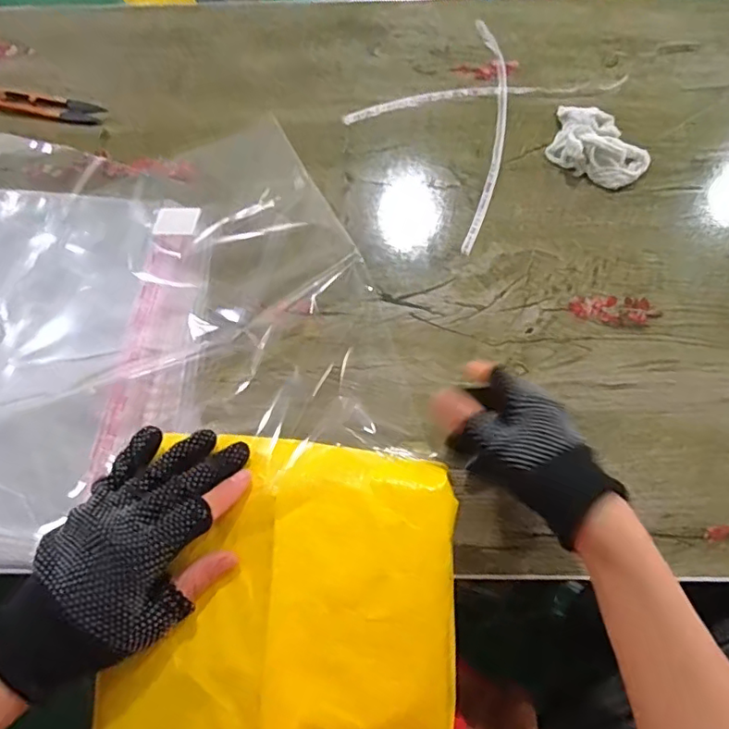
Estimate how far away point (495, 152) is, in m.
0.54
